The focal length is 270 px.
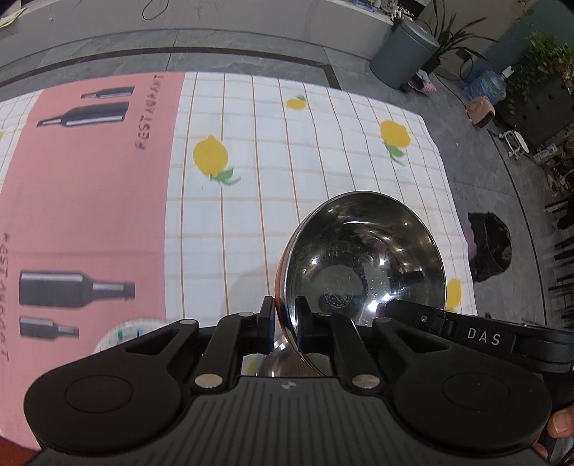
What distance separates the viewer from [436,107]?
4.666 feet

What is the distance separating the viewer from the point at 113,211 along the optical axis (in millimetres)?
278

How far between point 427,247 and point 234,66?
1.141 meters

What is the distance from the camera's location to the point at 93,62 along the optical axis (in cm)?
76.6

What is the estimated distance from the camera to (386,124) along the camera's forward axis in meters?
0.487

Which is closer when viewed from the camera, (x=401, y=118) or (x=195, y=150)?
(x=195, y=150)

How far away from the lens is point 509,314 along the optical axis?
1.072 m

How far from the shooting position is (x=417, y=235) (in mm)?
186

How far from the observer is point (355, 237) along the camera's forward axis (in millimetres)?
198

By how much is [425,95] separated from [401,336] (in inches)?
74.27

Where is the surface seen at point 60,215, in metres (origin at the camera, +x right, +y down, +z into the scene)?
(-0.292, -0.031, 0.251)

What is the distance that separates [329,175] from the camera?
0.395 meters

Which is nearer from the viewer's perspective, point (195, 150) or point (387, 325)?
point (387, 325)

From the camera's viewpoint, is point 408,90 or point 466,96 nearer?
point 408,90

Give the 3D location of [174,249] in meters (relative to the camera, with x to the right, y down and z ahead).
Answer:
(-0.131, 0.012, 0.292)

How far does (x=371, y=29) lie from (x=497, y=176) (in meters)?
1.323

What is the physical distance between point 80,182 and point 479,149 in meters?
2.106
